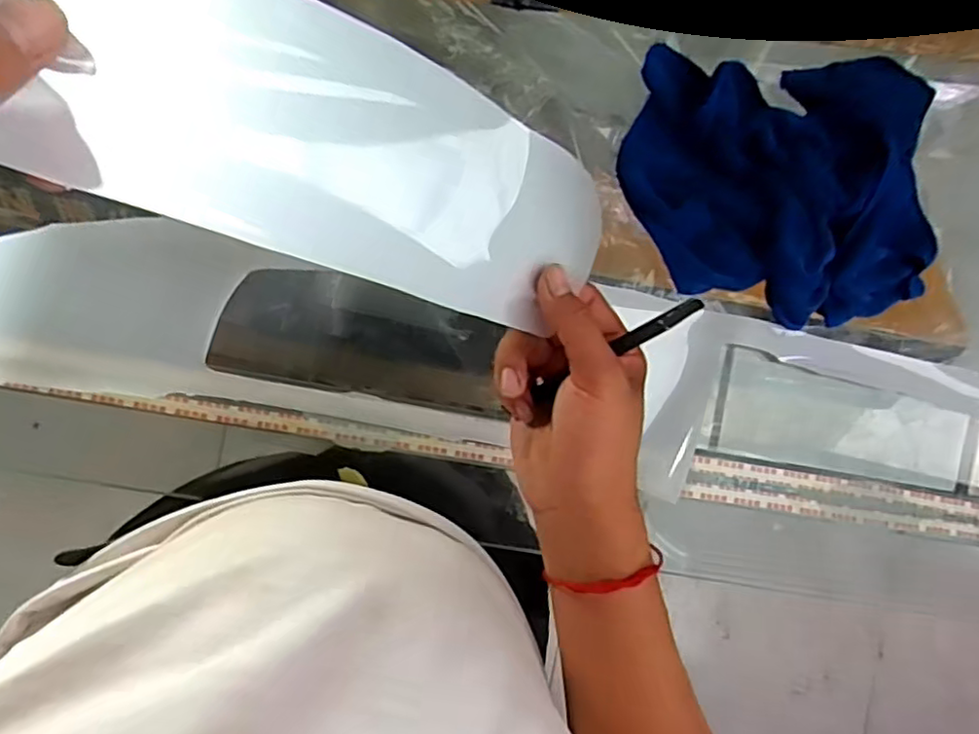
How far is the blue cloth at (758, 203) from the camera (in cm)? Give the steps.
Endpoints: (618, 185), (916, 185)
Real size ≈ 23.4 cm
Size in the image = 916 − 618 = 298 px
Focal length ≈ 640 px
Distance from the camera = focal length × real size / size in the image = 640 × 23.4 / 298 = 50.3 cm
